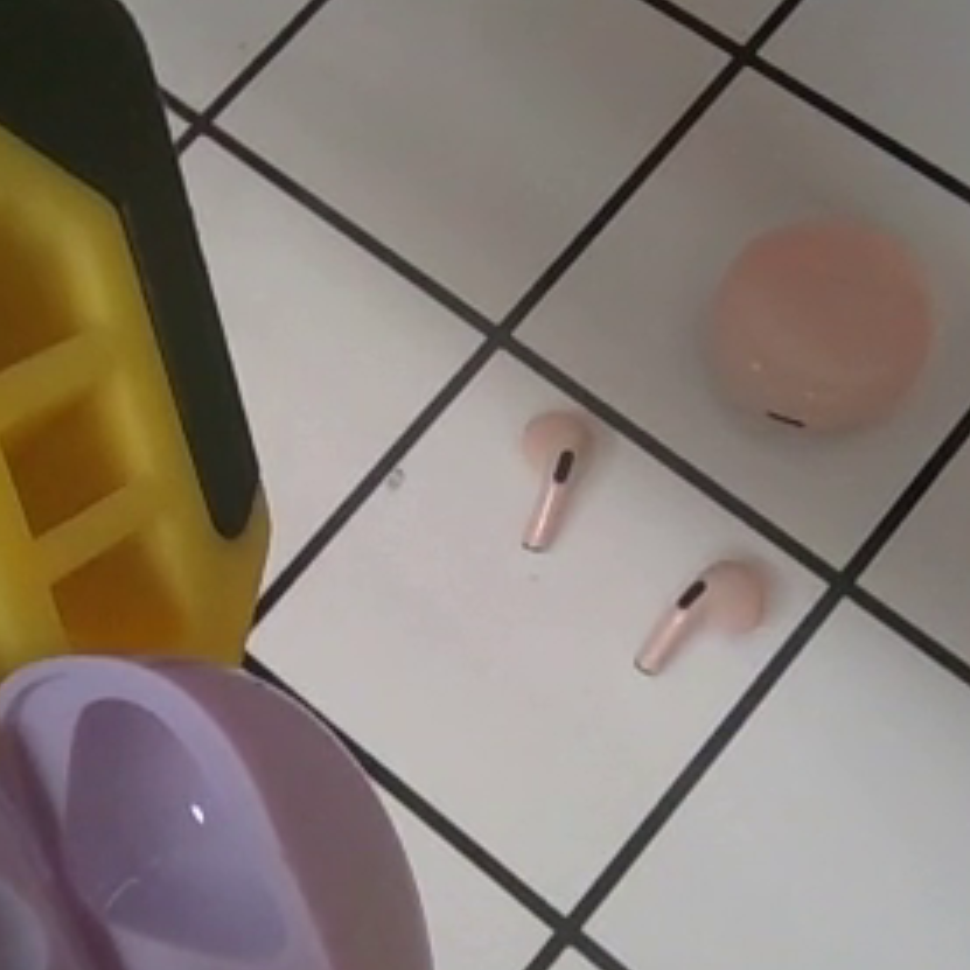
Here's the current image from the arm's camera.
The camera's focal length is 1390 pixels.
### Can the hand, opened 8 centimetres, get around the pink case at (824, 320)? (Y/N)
Y.

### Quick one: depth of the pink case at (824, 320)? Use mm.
312 millimetres.

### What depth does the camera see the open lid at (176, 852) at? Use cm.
8.6 centimetres.

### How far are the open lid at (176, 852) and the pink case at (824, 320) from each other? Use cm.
26.6 centimetres.

